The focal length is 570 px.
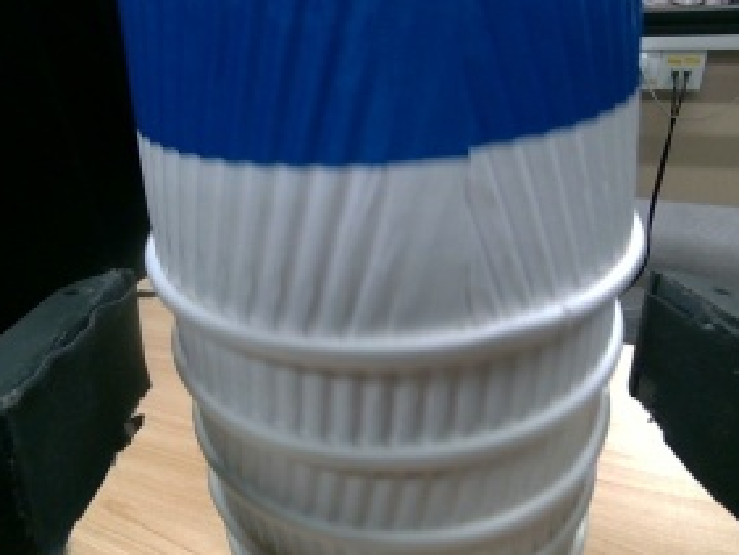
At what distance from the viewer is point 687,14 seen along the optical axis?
90.2 centimetres

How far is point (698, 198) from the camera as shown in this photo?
1389mm

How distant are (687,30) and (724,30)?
50mm

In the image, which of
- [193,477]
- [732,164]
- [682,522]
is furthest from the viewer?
[732,164]

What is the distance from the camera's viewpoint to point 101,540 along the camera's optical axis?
0.316m

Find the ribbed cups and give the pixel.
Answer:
(377, 214)

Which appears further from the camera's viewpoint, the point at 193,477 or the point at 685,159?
the point at 685,159

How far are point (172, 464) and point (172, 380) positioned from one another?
0.281ft

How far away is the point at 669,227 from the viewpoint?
1966mm

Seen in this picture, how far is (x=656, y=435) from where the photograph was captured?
0.361 m

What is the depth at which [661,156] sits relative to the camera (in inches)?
53.05

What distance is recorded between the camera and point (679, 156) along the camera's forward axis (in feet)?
4.449

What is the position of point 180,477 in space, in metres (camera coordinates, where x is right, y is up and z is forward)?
(-0.118, -0.125, 0.352)

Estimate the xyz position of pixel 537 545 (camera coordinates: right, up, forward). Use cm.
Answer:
(2.7, -4.4, 9.5)

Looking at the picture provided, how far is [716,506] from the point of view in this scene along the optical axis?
0.317 metres

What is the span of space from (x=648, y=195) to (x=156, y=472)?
1.357m

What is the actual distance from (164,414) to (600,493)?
0.938 feet

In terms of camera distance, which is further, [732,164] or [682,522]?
[732,164]
